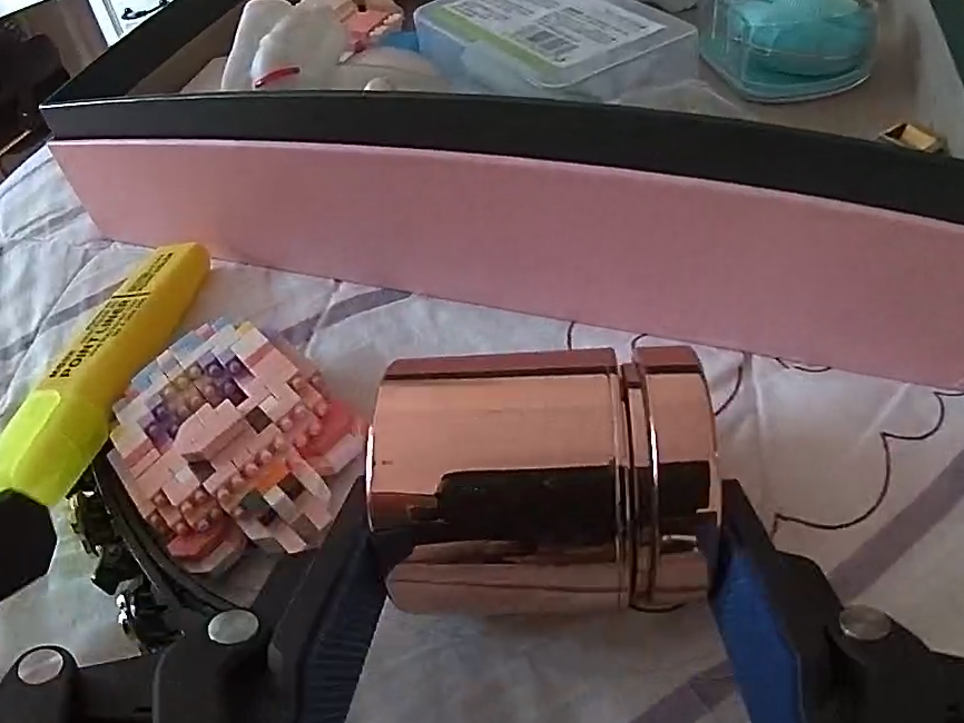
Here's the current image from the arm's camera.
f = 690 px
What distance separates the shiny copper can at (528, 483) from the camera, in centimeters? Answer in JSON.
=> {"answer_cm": 9.8}
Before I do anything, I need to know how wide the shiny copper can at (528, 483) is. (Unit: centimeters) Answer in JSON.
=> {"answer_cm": 5.2}
